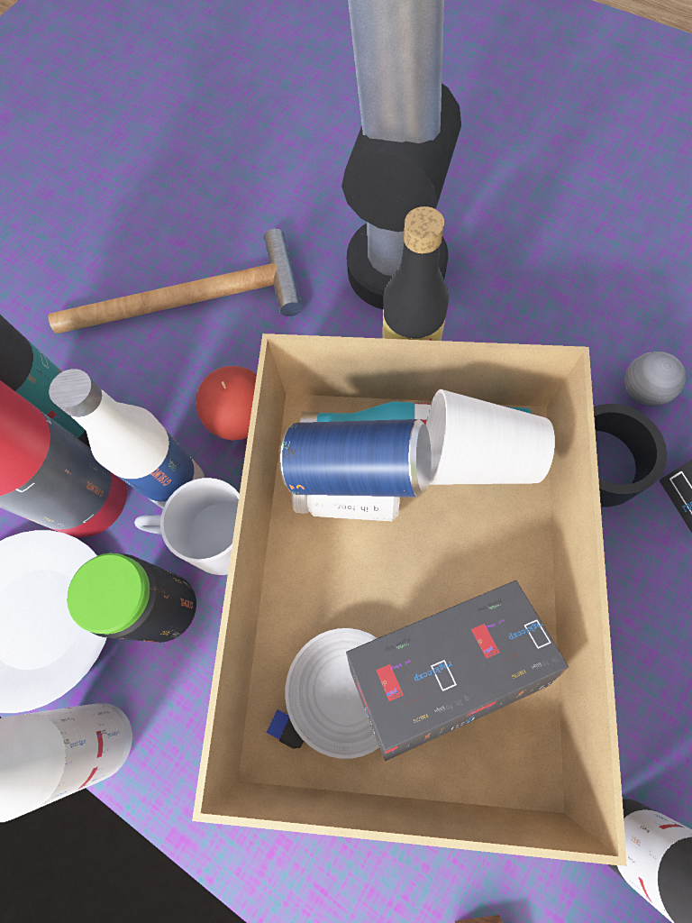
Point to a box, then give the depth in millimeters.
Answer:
(453, 668), 439 millimeters

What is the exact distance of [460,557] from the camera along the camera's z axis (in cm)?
57.2

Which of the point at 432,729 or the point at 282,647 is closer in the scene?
the point at 432,729

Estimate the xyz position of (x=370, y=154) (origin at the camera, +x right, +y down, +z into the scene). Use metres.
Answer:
(0.021, -0.263, 0.485)

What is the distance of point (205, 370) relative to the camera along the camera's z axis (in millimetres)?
662

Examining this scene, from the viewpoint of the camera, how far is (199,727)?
21.01 inches

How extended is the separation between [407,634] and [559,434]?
0.261 m

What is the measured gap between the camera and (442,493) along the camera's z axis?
595mm

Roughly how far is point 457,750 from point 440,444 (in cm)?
28.1

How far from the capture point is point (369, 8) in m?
0.392

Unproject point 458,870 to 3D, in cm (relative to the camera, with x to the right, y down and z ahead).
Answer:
(9.6, 35.1, 48.6)

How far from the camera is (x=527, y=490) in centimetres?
59.2

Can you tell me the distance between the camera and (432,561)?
572 millimetres

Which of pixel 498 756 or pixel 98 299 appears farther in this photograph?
pixel 98 299

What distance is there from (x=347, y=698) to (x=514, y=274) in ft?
1.691

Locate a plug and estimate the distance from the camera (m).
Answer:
[285, 730], 0.515 m

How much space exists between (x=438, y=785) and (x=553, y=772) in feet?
0.339

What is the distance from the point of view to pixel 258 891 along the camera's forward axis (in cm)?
48.8

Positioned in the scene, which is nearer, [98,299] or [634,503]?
[634,503]
